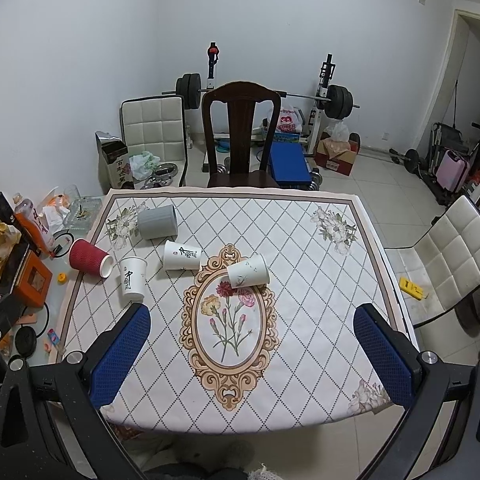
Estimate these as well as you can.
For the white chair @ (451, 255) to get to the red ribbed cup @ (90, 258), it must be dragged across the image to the left.
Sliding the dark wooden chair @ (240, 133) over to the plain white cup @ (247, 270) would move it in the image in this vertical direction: down.
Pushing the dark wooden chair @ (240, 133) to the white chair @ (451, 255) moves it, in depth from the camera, closer
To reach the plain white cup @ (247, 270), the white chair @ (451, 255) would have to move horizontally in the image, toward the left.
